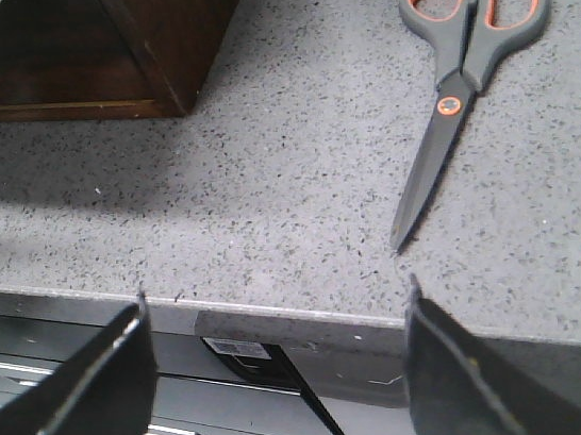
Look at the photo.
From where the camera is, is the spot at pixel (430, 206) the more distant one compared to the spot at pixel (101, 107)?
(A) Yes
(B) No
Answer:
(B)
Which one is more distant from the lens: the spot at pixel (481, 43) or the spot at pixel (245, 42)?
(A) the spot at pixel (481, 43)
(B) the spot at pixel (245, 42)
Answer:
(B)
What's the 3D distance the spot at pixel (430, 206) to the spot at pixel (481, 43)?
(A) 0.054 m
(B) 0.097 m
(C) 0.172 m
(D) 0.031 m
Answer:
(B)
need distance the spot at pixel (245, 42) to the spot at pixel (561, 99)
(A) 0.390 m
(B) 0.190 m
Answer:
(B)
